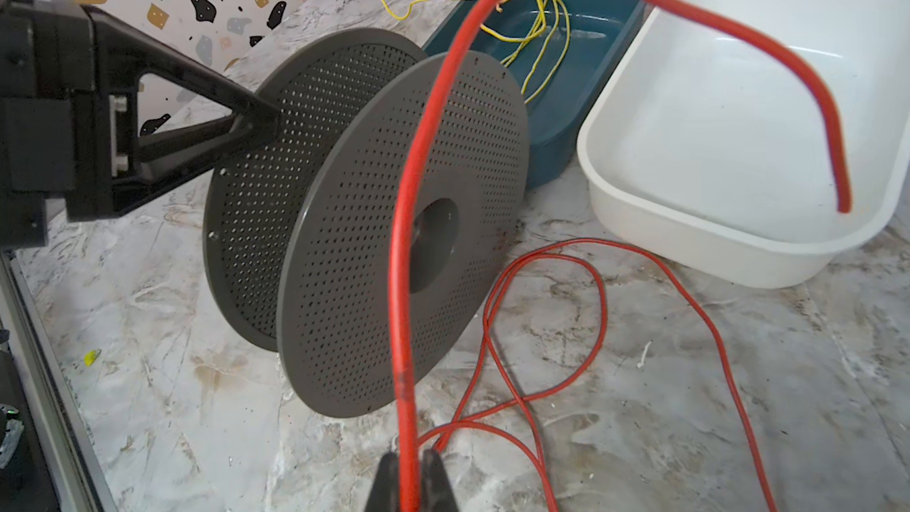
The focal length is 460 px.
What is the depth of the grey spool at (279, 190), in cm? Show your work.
Actual size ~ 15.2 cm
Edges: (220, 309), (362, 28)
Apparent size = sqrt((362 - 220)**2 + (309 - 28)**2) = 315 px
Distance = focal length * actual size / apparent size = 460 * 15.2 / 315 = 22.2 cm
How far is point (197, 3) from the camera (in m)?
0.658
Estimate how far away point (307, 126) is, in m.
0.238
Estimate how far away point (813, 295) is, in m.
0.277
